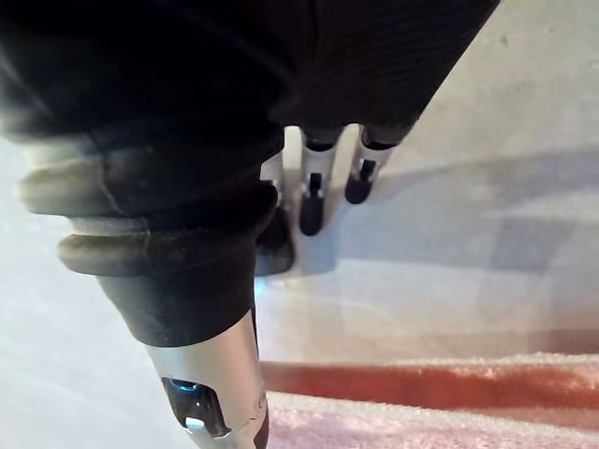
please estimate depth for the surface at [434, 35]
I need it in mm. The camera is 66 mm from the surface at [434, 35].
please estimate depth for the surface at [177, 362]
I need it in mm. The camera is 72 mm from the surface at [177, 362].
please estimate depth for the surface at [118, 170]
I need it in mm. The camera is 48 mm from the surface at [118, 170].
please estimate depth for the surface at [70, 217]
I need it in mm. The camera is 53 mm from the surface at [70, 217].
